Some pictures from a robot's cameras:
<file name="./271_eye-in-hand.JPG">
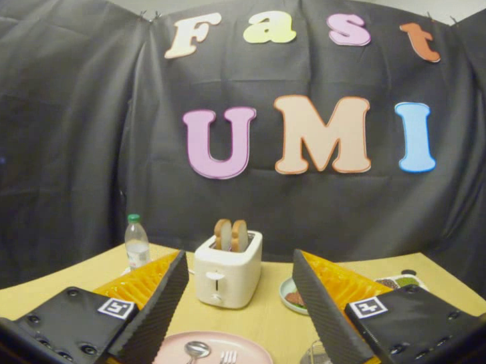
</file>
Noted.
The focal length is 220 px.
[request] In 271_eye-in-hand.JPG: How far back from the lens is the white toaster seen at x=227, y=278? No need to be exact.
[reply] about 41 cm
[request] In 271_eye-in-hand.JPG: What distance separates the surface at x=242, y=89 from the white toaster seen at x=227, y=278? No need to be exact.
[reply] about 71 cm
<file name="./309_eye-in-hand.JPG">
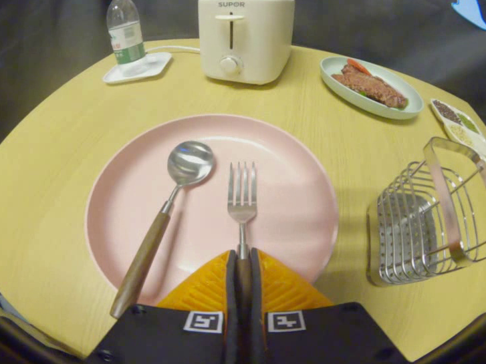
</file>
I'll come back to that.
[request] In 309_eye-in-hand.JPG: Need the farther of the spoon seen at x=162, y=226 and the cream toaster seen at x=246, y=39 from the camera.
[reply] the cream toaster
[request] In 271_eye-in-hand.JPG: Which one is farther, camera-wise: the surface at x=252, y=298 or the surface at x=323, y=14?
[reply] the surface at x=323, y=14
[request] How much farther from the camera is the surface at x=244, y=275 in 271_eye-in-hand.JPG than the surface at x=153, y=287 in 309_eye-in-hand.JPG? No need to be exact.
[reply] 28 cm
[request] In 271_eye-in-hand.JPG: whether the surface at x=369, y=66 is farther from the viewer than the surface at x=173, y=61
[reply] nope
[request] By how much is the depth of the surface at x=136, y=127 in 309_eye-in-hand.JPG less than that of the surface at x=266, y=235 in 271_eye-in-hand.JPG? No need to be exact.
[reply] 51 cm
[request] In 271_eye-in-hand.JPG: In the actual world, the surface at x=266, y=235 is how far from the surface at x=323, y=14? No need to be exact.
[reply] about 112 cm
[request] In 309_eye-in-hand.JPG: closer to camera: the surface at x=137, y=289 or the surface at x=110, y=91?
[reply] the surface at x=137, y=289
